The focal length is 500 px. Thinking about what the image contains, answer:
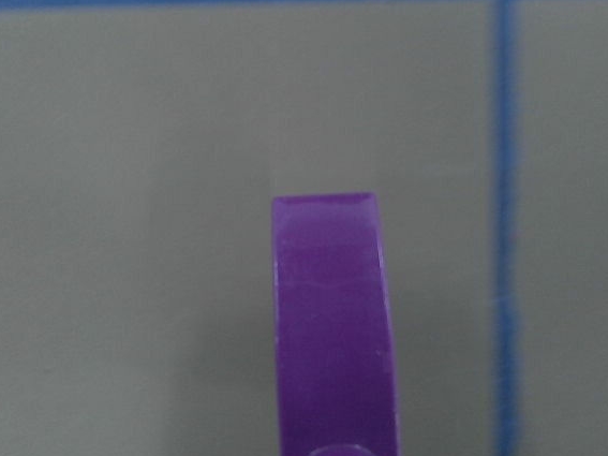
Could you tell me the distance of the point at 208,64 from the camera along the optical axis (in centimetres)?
26.6

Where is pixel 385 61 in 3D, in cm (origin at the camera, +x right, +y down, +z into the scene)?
(4.4, -9.1, 27.2)

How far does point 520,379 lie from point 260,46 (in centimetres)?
22.4

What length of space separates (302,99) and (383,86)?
0.045 m

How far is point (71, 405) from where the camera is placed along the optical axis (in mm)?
260

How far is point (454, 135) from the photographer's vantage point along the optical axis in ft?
0.893

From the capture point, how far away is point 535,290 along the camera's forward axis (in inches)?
10.55

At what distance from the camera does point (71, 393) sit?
261mm

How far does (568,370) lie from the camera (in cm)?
26.5

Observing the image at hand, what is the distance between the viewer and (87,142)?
265 mm

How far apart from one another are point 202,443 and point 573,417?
19.5cm

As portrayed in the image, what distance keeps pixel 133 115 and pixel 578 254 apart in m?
0.250

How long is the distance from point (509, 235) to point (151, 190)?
0.638ft

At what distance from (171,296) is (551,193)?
0.212 metres

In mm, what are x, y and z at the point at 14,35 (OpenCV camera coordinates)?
(-152, -101, 259)

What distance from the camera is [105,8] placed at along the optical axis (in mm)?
259

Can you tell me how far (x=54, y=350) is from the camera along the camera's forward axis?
26.1 centimetres

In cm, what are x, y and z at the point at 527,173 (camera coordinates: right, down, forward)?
(12.1, -3.0, 27.0)
